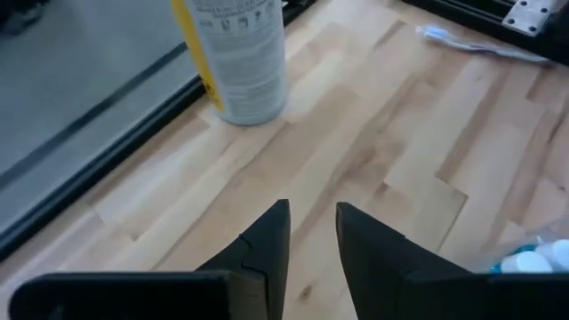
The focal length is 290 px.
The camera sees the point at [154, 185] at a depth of 35.2cm.
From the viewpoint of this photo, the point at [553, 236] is 30.2cm away.
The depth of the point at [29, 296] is 3.6cm.
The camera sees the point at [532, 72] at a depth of 41.0cm.
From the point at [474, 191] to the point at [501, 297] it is 35.0cm.
